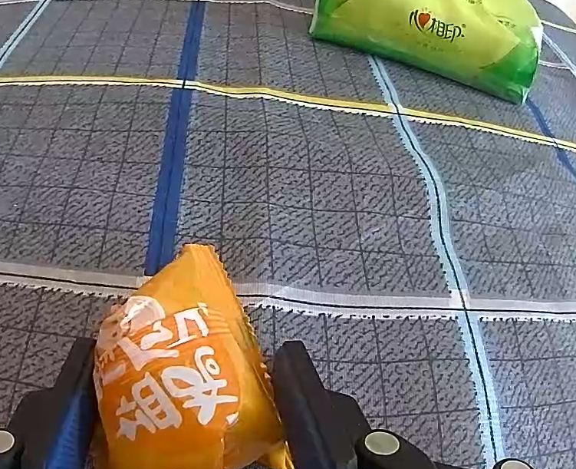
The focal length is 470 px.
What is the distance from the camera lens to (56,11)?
0.809 ft

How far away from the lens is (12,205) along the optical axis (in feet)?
0.484

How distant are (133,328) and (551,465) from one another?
0.135 metres

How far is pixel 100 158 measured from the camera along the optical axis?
0.557ft

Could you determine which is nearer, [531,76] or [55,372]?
[55,372]

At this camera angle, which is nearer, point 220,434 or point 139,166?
point 220,434

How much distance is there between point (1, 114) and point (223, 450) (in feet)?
0.573

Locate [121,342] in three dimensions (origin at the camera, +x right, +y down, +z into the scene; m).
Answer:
(-0.033, 0.022, 0.088)

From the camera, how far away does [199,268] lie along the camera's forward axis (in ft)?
0.376

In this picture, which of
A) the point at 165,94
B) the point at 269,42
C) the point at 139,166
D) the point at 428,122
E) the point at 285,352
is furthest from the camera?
the point at 269,42

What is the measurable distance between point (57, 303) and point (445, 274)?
0.130 metres

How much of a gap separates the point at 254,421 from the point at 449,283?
3.72 inches

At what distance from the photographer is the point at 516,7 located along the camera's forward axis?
0.234 meters

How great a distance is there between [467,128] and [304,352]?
0.166 metres

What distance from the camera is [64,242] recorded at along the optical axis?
14.2cm

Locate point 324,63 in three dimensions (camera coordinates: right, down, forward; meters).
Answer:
(0.022, -0.090, 0.240)

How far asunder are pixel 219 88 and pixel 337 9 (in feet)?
0.278

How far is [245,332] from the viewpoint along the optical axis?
10.5 cm

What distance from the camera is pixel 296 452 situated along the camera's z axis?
89mm

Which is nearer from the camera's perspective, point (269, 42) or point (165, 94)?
point (165, 94)

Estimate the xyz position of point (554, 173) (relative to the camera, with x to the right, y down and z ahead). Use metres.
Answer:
(0.142, -0.030, 0.218)

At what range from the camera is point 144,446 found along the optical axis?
3.23 inches

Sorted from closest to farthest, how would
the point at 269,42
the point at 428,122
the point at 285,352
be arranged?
1. the point at 285,352
2. the point at 428,122
3. the point at 269,42
